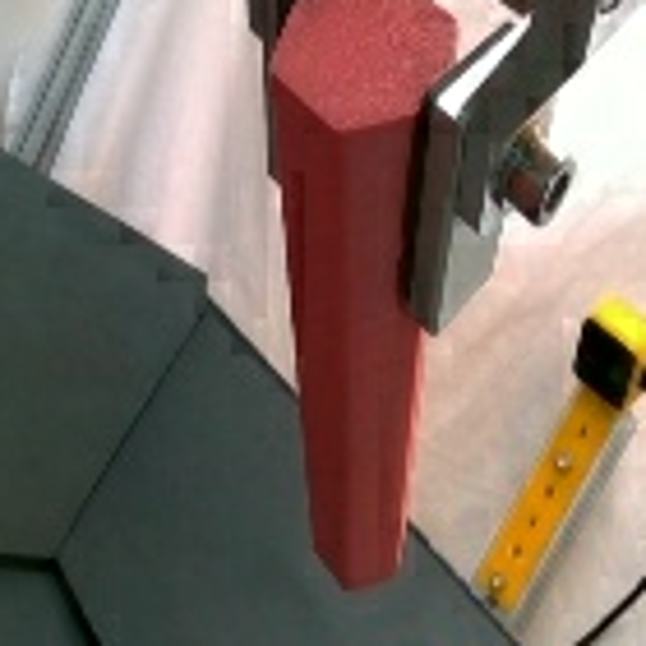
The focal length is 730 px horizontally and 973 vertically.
Prompt: What depth does the camera see point (108, 242) at?
Response: ~56.1 cm

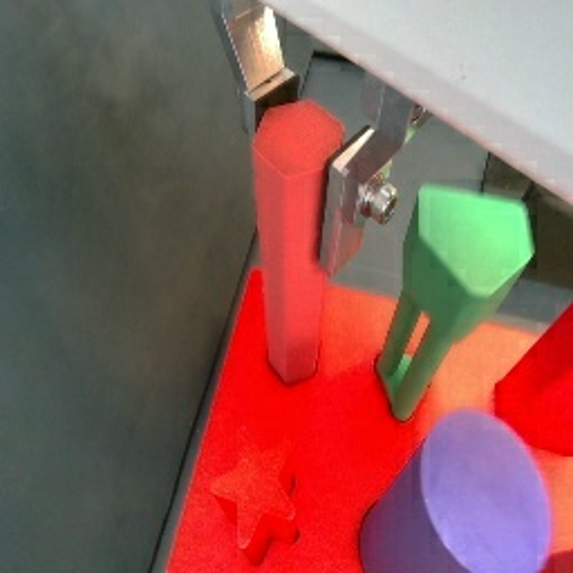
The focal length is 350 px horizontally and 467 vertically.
Prompt: What depth does the camera see point (233, 115) at?
Response: ~32.1 cm

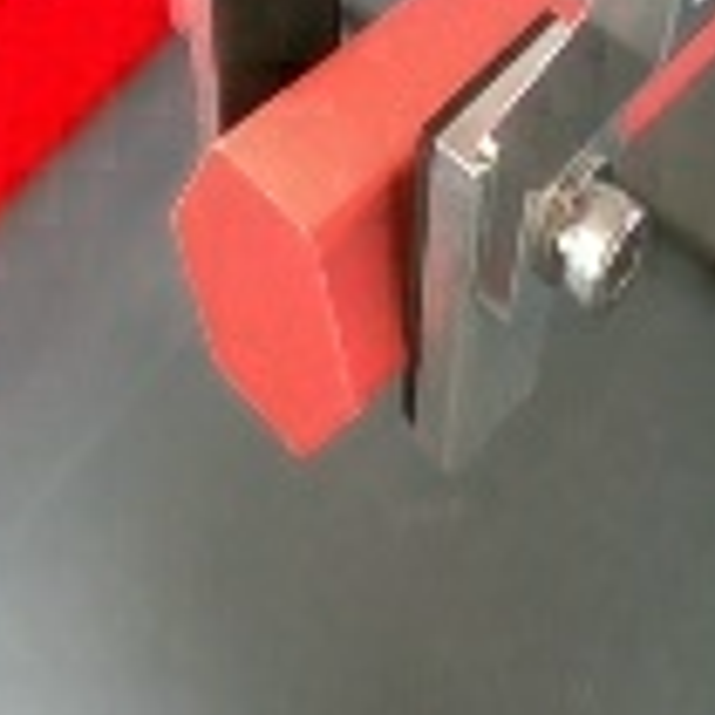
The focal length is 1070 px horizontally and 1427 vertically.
Prompt: What depth does the camera see point (160, 153) at?
Response: ~29.9 cm

